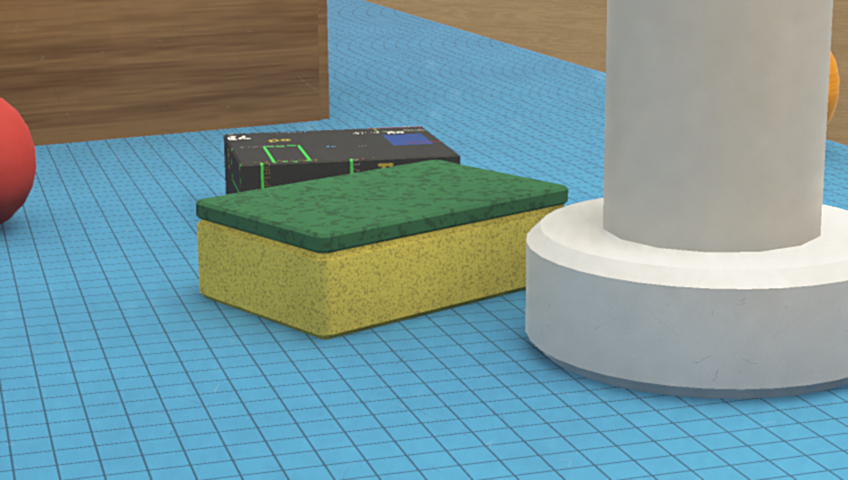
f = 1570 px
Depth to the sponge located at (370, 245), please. about 47.0 centimetres
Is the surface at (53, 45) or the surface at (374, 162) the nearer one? the surface at (374, 162)
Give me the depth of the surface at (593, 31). about 414.6 centimetres
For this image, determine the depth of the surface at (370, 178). about 53.7 centimetres
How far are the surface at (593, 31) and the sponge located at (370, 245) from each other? about 374.6 centimetres
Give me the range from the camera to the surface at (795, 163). about 42.2 centimetres
